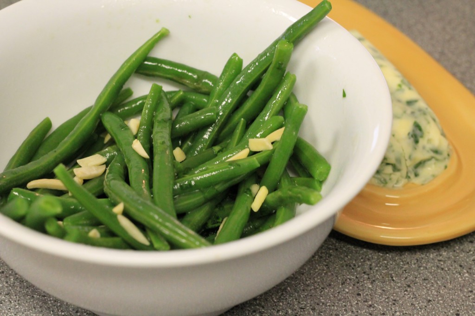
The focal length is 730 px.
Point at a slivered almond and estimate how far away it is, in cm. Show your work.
Position in the image: (46, 184)
Endpoints: (27, 183), (65, 186)
Span in the image = √((65 − 27)² + (186 − 183)²) = 38 px
Physical span ≈ 1.8 cm
Distance from the camera = focal length × physical span / span in the image = 730 × 1.8 / 38 = 34.6 cm
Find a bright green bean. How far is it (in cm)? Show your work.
Position in the image: (163, 159)
Endpoints: (162, 93), (164, 211)
Span in the image = √((164 − 162)² + (211 − 93)²) = 118 px
Physical span ≈ 5.5 cm
Distance from the camera = focal length × physical span / span in the image = 730 × 5.5 / 118 = 34.0 cm
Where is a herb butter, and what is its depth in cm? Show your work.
Position in the image: (409, 133)
Endpoints: (356, 31), (421, 183)
Span in the image = √((421 − 356)² + (183 − 31)²) = 165 px
Physical span ≈ 10.1 cm
Distance from the camera = focal length × physical span / span in the image = 730 × 10.1 / 165 = 44.7 cm
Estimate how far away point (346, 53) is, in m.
0.36
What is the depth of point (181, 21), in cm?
40.7
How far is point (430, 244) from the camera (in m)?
0.41
